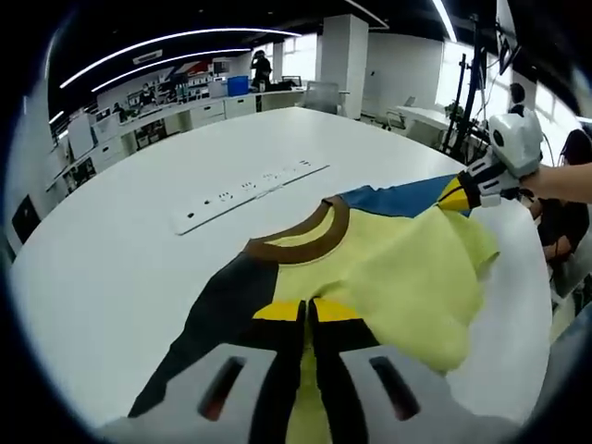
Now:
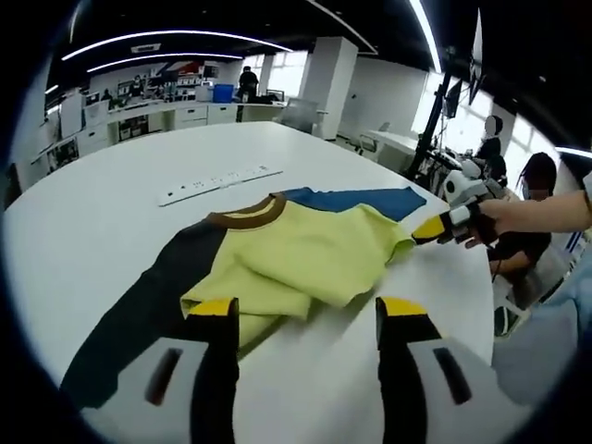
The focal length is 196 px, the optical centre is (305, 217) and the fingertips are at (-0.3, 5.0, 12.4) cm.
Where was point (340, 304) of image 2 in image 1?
[451, 368]
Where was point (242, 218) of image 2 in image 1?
[297, 246]
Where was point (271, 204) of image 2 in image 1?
[330, 217]
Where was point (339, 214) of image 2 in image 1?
[415, 219]
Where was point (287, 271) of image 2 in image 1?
[372, 320]
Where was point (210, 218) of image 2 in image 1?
[250, 250]
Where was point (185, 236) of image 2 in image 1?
[223, 284]
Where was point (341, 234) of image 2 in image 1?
[426, 251]
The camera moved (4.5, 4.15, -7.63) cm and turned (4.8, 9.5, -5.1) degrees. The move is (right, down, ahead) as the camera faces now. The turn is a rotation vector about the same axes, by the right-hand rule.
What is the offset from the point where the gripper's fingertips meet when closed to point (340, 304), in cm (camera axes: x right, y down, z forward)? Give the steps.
In image 1: (451, 368)
Lens distortion: too large to triangulate
Depth by eye ≈ 16.4 cm
Right of the camera ≈ 3.2 cm
Down from the camera ≈ 8.0 cm
Offset = (right, down, depth) - fingertips = (3.2, 8.0, 16.4) - (-0.3, 5.0, 12.4) = (3.5, 3.0, 4.0) cm
Would the fingertips close on that exact spot? no
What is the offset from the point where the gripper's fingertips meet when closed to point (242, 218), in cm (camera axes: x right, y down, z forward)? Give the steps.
In image 1: (297, 246)
Lens distortion: small
Without the rotation = (297, 246) rotated by (-4.8, -9.5, 5.1) degrees = (260, 262)
Disparity in y = 262 - 218 = 44 px
Pixels from centre = 262 - 217 = 45 px
Depth = (focal length × move down - pixels from centre × move ahead) / disparity = (196 × 4.15 - 45 × (-7.63)) / 44 = (813.4 - (-343.35)) / 44 = 1156.75 / 44 = 26.3 cm
Right of the camera ≈ -8.8 cm
Down from the camera ≈ 0.2 cm
Offset = (right, down, depth) - fingertips = (-8.8, 0.2, 26.3) - (-0.3, 5.0, 12.4) = (-8.5, -4.8, 13.9) cm
Would the fingertips close on that exact spot? no
